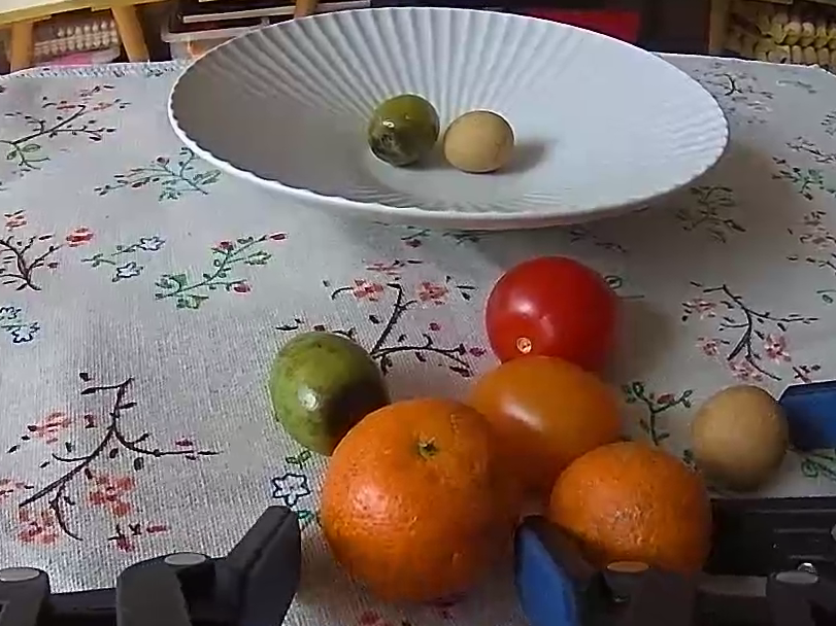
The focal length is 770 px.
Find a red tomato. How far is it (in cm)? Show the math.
Position in the image: (550, 313)
Edge pixels: (485, 303), (615, 321)
Apparent size = sqrt((615 - 485)**2 + (321 - 303)**2) = 131 px
Real size ~ 3.5 cm
Distance = focal length * real size / apparent size = 770 * 3.5 / 131 = 20.6 cm
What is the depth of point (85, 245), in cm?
25.4
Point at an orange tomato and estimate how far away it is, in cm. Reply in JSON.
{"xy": [541, 410], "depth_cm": 17.1}
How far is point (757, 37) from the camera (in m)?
1.431
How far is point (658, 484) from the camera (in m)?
0.143
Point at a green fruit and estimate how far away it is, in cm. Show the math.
Position in the image: (401, 130)
Edge pixels: (370, 117), (437, 142)
Apparent size = sqrt((437 - 370)**2 + (142 - 117)**2) = 72 px
Real size ~ 2.8 cm
Distance = focal length * real size / apparent size = 770 * 2.8 / 72 = 29.9 cm
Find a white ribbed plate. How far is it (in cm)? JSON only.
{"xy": [594, 112], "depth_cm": 30.6}
